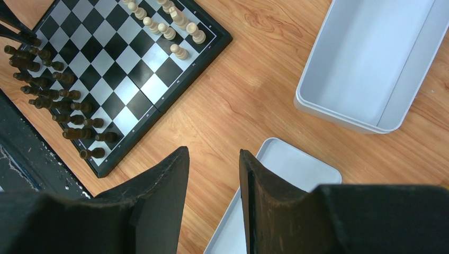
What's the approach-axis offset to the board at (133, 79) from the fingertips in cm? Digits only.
18.1
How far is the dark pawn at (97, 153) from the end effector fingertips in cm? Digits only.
25.3
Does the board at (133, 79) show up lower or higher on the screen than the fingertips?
higher
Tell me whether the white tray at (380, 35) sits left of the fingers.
no
